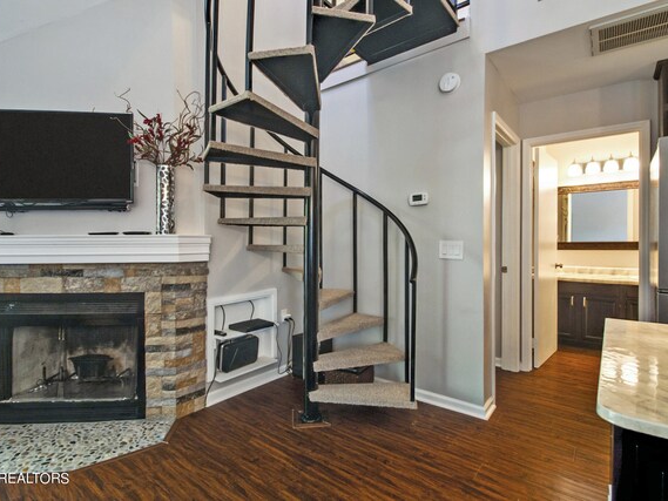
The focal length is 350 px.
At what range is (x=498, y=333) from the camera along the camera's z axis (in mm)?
3300

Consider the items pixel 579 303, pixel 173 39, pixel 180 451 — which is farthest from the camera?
pixel 579 303

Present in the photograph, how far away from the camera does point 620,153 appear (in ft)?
13.0

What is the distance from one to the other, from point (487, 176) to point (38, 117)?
3.01 metres

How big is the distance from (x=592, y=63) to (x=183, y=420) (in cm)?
378

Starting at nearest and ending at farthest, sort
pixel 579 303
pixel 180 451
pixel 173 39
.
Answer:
pixel 180 451
pixel 173 39
pixel 579 303

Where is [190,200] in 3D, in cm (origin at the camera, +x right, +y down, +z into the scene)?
(-102, -36, 250)

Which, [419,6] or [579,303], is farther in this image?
[579,303]

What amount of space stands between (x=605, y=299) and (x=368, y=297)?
8.86 ft

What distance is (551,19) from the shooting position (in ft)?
6.98

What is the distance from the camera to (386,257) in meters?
2.77

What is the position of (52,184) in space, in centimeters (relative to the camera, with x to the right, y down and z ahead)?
(-181, -42, 227)

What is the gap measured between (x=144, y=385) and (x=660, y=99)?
13.4ft

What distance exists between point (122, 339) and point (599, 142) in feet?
17.0

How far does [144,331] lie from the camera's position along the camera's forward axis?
2.34 meters

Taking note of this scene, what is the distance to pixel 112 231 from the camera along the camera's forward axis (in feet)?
7.90

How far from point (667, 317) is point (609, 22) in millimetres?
1833

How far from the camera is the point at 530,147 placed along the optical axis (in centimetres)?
316

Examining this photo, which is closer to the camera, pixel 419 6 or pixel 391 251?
pixel 419 6

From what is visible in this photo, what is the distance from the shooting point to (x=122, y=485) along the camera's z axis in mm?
1727

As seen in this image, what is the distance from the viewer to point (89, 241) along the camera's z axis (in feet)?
7.28

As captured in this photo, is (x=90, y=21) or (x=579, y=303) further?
(x=579, y=303)

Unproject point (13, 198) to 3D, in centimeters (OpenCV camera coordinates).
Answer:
(-203, -33, 224)
